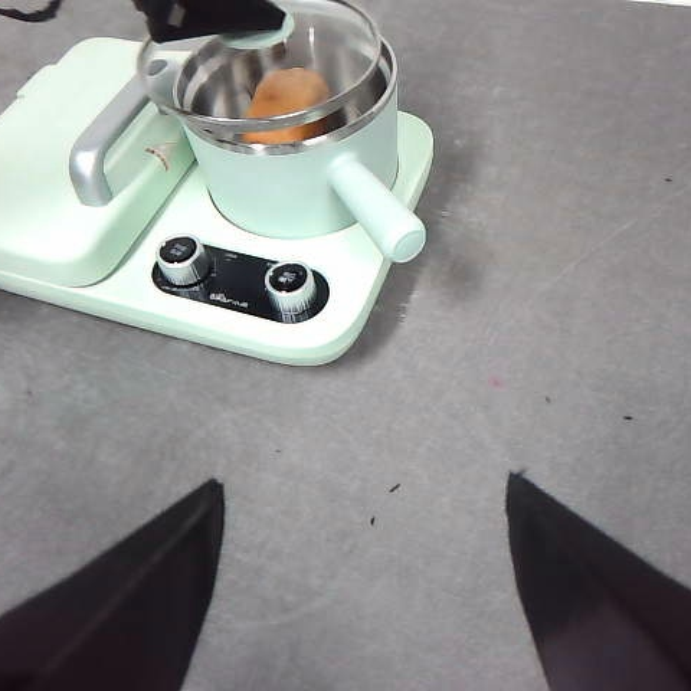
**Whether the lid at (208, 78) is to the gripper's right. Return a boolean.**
false

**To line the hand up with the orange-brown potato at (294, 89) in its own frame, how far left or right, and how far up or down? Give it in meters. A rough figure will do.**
left: 0.05 m, then up: 0.07 m

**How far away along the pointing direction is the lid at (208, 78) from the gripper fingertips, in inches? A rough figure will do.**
roughly 16 in

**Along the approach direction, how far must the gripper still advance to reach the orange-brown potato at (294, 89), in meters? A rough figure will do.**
roughly 0.38 m

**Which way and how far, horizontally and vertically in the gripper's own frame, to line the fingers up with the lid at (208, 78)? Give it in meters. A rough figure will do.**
left: 0.11 m, then up: 0.08 m

